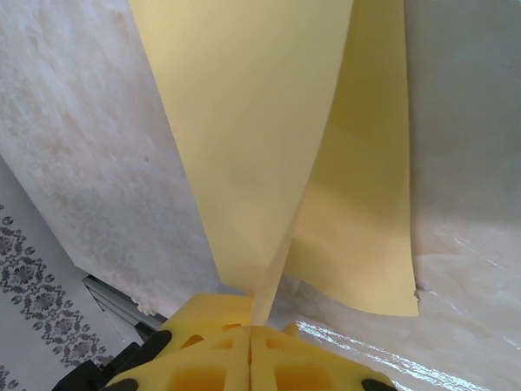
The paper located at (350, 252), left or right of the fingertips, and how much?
Right 1.4 in
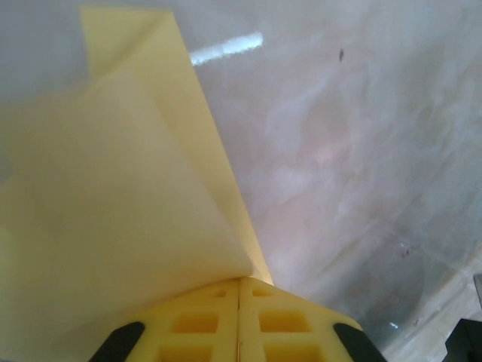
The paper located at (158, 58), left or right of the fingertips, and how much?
Left 0.6 in
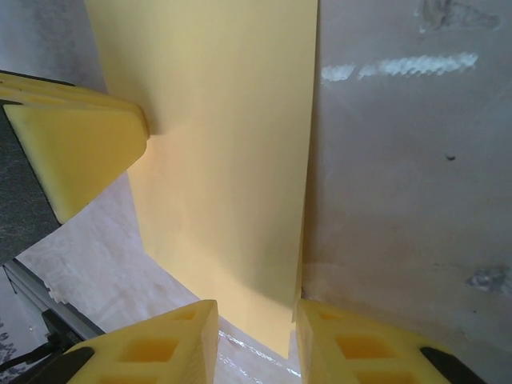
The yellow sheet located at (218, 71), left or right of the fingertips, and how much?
Left 0.4 in
